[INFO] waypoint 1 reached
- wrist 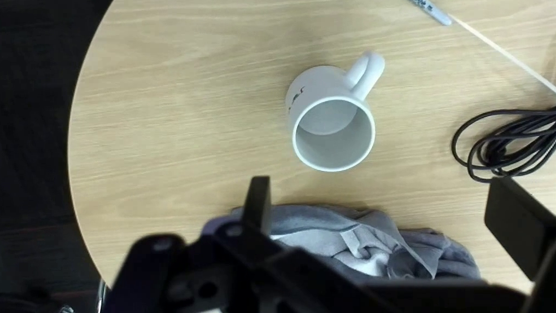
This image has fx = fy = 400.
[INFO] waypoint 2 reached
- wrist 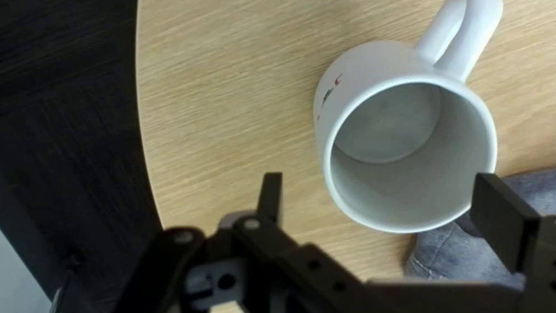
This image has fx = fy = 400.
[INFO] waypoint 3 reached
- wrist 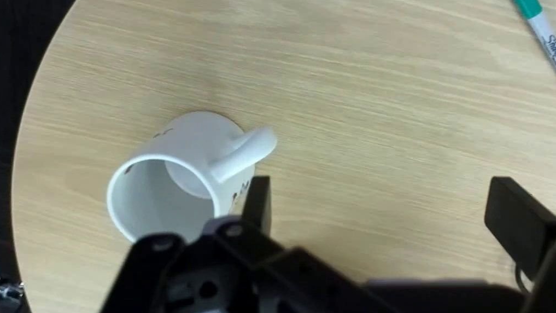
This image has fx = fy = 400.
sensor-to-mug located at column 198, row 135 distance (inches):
13.4
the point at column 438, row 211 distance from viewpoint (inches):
15.4
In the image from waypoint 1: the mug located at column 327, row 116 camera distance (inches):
20.5
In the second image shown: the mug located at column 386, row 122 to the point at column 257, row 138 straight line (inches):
4.0
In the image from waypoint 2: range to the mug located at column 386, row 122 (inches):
11.9
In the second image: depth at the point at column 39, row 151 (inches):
47.1
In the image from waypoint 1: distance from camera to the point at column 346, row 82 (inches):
17.5
